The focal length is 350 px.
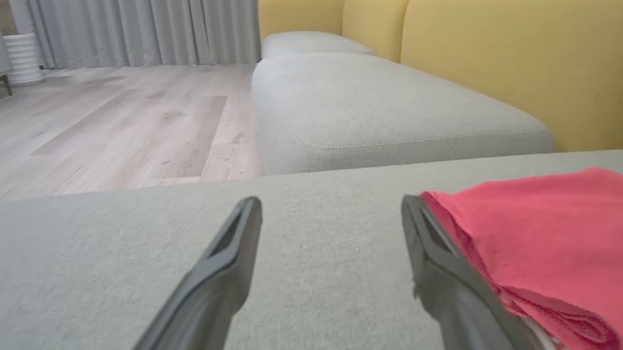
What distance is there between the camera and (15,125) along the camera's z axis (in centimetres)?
177.4

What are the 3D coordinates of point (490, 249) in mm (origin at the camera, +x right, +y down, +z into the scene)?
(113, 47, 216)

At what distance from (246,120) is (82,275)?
5.342 feet

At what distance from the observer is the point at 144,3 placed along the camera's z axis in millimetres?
3186

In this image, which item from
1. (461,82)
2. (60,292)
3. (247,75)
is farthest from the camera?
(247,75)

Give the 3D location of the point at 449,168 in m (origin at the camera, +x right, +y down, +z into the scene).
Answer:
(0.165, -0.008, 0.411)

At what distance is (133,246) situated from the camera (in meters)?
0.279

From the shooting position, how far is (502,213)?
234mm

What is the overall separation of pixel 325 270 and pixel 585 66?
0.720 m

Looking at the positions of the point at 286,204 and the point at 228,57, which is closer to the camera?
the point at 286,204

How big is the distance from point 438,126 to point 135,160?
45.96 inches

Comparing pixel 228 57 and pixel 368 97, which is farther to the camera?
pixel 228 57

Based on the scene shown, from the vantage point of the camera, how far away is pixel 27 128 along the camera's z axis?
5.689ft

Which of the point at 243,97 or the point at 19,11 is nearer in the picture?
the point at 243,97

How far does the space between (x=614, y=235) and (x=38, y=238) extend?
440mm

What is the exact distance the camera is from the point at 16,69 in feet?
8.401

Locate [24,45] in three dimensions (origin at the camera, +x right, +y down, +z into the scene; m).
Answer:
(-2.071, -0.935, 2.556)

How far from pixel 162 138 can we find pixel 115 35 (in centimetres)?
230.5

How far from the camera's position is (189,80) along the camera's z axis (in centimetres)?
275.6

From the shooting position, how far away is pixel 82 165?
52.37 inches

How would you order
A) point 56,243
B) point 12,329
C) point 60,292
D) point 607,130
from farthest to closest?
1. point 607,130
2. point 56,243
3. point 60,292
4. point 12,329

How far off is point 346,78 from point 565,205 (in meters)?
0.741

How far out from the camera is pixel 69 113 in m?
1.962
